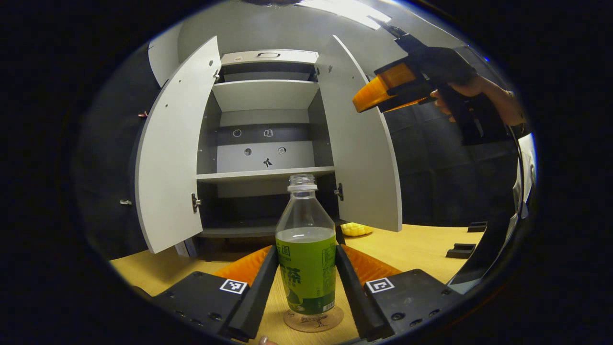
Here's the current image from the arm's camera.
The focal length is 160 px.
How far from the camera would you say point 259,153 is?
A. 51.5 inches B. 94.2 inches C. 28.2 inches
C. 28.2 inches
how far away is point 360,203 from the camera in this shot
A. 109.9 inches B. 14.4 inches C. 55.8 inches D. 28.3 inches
B. 14.4 inches
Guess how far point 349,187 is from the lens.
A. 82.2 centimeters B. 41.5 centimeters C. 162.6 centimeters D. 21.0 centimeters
B. 41.5 centimeters
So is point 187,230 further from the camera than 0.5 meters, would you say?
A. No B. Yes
A. No
